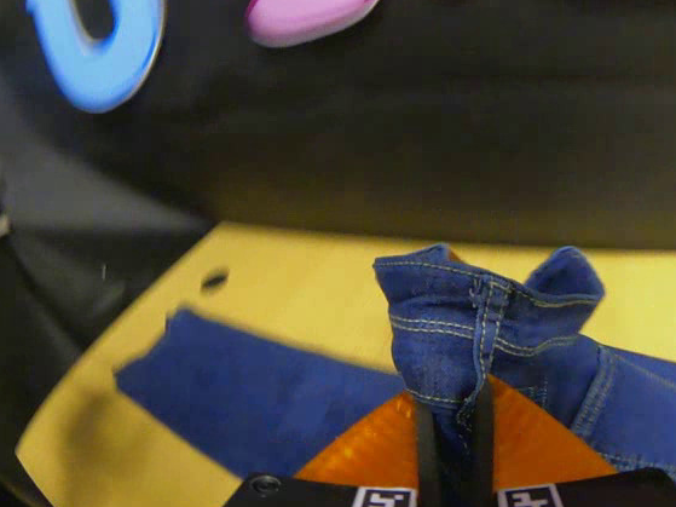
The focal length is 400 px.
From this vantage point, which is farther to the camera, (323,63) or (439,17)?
(323,63)

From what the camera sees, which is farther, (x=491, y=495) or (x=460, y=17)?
(x=460, y=17)

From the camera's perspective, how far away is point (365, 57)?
228mm

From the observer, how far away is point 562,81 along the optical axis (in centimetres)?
18.3

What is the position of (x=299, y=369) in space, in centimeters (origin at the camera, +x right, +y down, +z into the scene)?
(-3.9, 11.5, 33.0)

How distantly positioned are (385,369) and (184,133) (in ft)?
1.124

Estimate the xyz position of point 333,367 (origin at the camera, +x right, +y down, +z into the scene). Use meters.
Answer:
(-0.008, 0.111, 0.324)

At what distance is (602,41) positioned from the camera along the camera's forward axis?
5.73 inches

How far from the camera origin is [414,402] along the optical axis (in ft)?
0.413

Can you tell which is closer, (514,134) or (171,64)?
(514,134)

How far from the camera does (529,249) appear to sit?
373 mm

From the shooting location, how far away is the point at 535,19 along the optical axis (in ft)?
0.510

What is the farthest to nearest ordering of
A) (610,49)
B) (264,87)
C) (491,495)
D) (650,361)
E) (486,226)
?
(486,226)
(264,87)
(650,361)
(610,49)
(491,495)

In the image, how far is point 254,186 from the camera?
1.465 ft

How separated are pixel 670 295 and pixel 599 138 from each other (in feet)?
0.569

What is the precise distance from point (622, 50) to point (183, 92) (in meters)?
0.367

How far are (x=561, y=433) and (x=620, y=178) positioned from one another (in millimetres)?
243

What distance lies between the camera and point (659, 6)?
4.24 inches

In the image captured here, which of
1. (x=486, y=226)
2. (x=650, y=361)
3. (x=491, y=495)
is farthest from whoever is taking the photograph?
(x=486, y=226)

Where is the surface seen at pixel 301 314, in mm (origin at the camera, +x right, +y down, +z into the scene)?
(-41, 74, 416)

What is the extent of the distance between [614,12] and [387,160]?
223 millimetres

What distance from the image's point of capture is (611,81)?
0.543ft

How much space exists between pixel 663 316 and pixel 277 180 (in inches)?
15.96
